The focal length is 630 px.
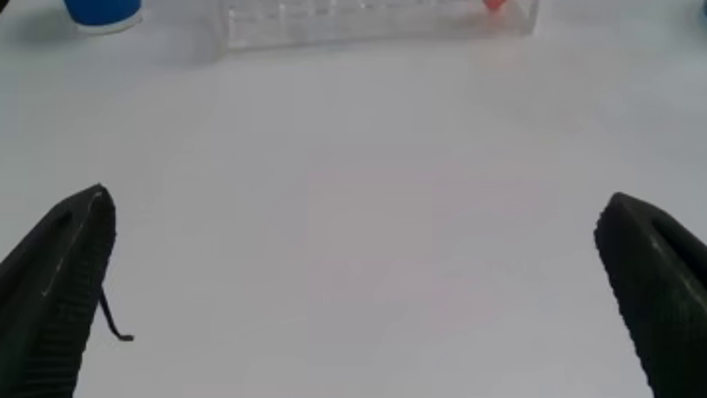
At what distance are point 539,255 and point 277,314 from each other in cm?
13.4

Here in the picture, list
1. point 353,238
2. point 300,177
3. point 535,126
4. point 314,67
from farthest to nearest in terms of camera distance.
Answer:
1. point 314,67
2. point 535,126
3. point 300,177
4. point 353,238

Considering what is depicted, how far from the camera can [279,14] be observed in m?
0.463

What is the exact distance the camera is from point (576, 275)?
0.315 m

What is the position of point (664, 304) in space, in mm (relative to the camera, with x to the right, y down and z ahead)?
(48, 17, 102)

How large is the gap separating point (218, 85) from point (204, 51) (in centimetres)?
4.8

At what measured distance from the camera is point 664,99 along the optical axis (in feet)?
1.368

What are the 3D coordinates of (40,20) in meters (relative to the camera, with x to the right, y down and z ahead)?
(-0.268, -0.153, 0.525)

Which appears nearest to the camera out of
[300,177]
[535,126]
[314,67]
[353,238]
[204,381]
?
[204,381]

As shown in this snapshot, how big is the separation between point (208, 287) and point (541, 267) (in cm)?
16.5

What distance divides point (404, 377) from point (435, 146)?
0.159 metres

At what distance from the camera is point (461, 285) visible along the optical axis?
0.312 m

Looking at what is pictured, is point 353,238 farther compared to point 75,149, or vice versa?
point 75,149

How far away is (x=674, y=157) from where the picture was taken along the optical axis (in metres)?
0.376

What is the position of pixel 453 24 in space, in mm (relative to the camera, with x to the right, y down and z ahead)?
(72, -128, 481)

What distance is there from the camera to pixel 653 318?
0.345 ft

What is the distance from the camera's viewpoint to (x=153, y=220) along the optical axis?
1.141ft

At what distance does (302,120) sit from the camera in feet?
1.346

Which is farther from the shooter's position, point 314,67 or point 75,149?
point 314,67

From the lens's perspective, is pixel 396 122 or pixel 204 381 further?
pixel 396 122

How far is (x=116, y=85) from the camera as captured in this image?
0.449 metres

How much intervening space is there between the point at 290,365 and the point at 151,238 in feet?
0.373

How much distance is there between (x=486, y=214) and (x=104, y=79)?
11.48 inches
